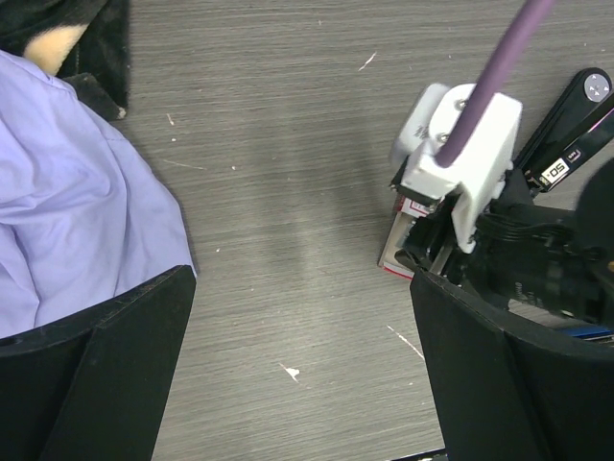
How far is the point at (473, 162) from me, looking through this camera?
[A] 160 mm [B] 82 mm
A

From the camera's point of view, is the point at (126, 404) more than 57 mm away?
[A] No [B] Yes
B

Not the pixel distance, the real one: how far is the point at (126, 404) from the point at (429, 80)?
[A] 698 mm [B] 189 mm [C] 363 mm
C

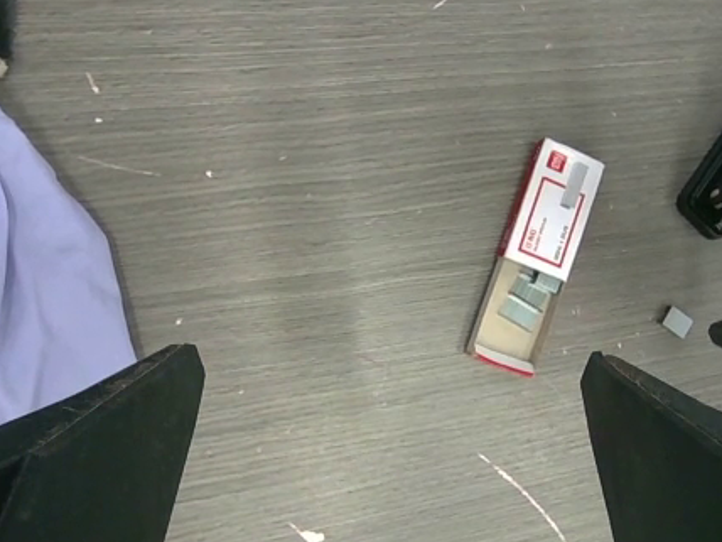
How far is the point at (414, 65) from me, looking through this camera?
[A] 349 mm [B] 44 mm [C] 88 mm [D] 175 mm
A

From the camera's point of view, is the point at (176, 466) more than 190 mm away?
[A] No [B] Yes
A

Not the pixel distance, the real one: how far is the point at (414, 65) from the point at (547, 12)?
[A] 85 mm [B] 41 mm [C] 19 mm [D] 9 mm
A

